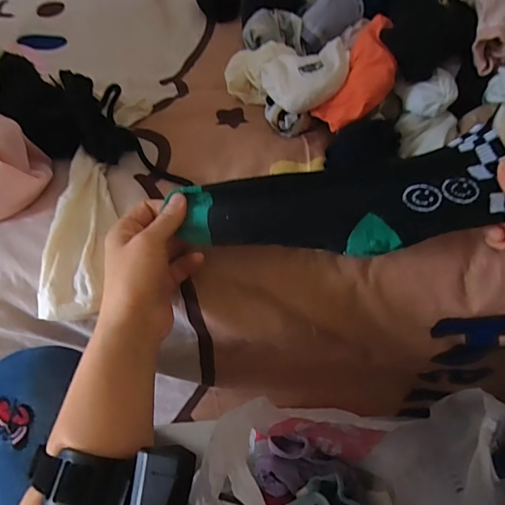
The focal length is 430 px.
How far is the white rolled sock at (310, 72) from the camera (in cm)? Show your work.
Edge pixels: (262, 86), (349, 58)
Actual span ≈ 9.6 cm
Span in the image = √((349 - 262)² + (86 - 58)²) = 91 px
Depth = focal length × actual span / span in the image = 430 × 9.6 / 91 = 45.4 cm
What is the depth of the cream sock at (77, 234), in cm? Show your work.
Edge pixels: (85, 151), (51, 321)
Actual span ≈ 16.0 cm
Span in the image = √((85 - 51)² + (321 - 151)²) = 173 px
Depth = focal length × actual span / span in the image = 430 × 16.0 / 173 = 39.8 cm
